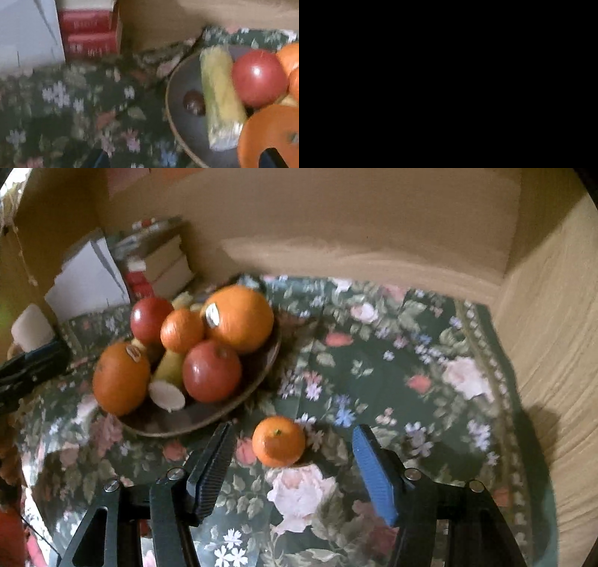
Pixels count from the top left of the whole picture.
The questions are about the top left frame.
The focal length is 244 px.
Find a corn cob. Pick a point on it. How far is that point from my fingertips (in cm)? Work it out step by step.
Where the fingertips would meet: at (184, 150), depth ≈ 13.1 cm
Corn cob: at (221, 101), depth ≈ 19.7 cm
Ahead = object depth - fingertip depth = 19.7 - 13.1 = 6.6 cm
Right of the fingertips ≈ 3.0 cm
Down from the fingertips ≈ -2.3 cm
Straight-line distance = sqrt(ahead^2 + right^2 + down^2) = sqrt(6.6^2 + 3.0^2 + (-2.3)^2) = 7.6 cm
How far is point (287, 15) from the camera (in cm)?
39.4
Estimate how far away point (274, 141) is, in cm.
14.4
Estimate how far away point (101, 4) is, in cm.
23.7
